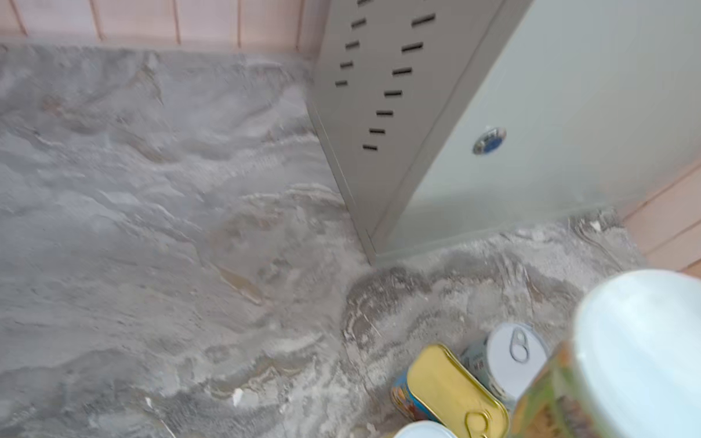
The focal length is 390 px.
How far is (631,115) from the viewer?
0.355 metres

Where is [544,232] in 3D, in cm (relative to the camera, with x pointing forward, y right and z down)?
(52.5, 27.5, 1.8)

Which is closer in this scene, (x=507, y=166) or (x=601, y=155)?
(x=507, y=166)

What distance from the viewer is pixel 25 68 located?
437 millimetres

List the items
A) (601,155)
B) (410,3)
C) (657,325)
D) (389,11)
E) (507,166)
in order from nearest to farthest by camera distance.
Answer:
(657,325) < (410,3) < (389,11) < (507,166) < (601,155)

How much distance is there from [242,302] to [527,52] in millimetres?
290

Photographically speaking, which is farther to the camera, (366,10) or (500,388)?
(366,10)

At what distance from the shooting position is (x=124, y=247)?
36.6 cm

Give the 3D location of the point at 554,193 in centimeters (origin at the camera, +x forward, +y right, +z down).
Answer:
(45.2, 24.8, -2.9)

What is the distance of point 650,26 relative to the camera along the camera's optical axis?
254 mm

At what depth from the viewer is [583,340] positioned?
113 mm

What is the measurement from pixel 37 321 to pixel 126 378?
7.5cm

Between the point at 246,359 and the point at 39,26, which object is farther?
the point at 39,26

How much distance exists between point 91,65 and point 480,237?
0.451 metres

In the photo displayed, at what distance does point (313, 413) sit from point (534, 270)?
330 mm

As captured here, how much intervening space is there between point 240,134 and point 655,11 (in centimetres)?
38.3

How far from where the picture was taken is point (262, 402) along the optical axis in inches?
12.64

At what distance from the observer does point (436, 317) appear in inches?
16.00

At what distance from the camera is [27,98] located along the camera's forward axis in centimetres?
42.0

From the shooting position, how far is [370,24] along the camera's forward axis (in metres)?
0.356

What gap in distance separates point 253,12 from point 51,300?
38.3 centimetres

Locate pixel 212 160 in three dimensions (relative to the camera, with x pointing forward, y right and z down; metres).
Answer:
(0.437, -0.138, -0.052)

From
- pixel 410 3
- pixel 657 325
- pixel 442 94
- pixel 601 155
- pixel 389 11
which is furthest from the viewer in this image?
pixel 601 155
